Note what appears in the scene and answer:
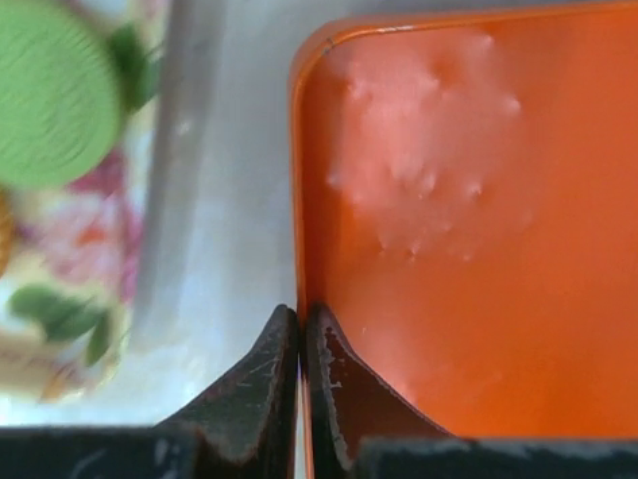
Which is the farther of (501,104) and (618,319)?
(618,319)

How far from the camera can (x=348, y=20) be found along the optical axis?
5.09 inches

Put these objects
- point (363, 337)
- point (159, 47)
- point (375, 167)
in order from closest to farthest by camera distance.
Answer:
point (159, 47) → point (375, 167) → point (363, 337)

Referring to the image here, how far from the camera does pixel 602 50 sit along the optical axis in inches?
5.35

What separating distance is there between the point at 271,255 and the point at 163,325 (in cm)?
4.0

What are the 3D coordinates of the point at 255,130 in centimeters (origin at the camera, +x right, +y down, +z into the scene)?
(-1.6, -2.8, 14.9)

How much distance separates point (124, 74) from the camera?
13.2 centimetres

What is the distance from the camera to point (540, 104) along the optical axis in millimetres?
140

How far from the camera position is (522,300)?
16.4 cm

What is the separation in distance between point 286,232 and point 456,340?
0.058 m

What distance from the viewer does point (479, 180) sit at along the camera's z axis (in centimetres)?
14.8

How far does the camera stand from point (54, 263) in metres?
0.160

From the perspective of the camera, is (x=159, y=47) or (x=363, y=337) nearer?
(x=159, y=47)

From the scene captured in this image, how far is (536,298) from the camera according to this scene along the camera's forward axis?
164 millimetres

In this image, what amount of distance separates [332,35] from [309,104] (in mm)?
17

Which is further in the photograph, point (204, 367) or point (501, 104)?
point (204, 367)

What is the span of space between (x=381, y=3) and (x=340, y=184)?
0.044 metres

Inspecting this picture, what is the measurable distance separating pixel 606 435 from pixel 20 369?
0.181 meters

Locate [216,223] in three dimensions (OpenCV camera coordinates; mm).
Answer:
(-28, -4, 160)

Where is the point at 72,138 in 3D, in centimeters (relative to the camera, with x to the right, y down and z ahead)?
(-5.7, -2.3, 13.5)

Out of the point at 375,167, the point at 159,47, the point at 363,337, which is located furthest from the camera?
the point at 363,337

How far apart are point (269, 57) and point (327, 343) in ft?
0.234

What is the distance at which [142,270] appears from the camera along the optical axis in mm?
165
